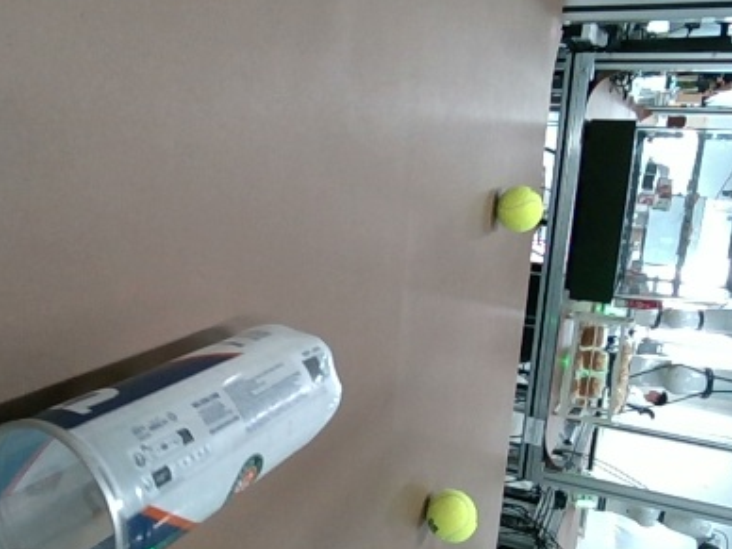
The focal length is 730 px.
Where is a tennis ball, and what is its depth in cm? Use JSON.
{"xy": [449, 517], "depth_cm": 94.2}
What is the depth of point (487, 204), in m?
1.041
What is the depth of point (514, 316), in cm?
137.7
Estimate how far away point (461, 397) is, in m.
1.054
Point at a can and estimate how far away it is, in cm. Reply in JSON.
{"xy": [95, 483], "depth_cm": 28.6}
